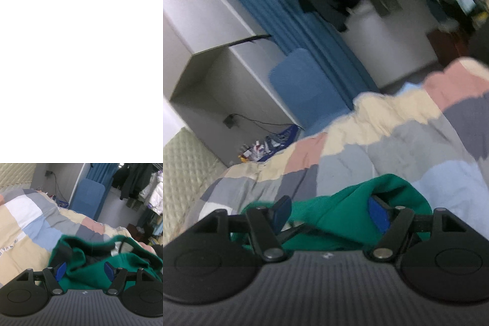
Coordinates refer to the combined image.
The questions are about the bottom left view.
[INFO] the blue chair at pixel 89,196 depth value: 121.0 centimetres
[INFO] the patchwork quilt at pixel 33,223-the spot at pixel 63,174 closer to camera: The patchwork quilt at pixel 33,223
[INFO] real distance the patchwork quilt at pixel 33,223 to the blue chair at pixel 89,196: 104.4 centimetres
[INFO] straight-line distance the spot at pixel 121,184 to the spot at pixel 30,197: 168.0 centimetres
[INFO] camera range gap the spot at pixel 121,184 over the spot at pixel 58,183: 27.6 centimetres
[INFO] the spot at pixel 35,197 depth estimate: 48.4 centimetres
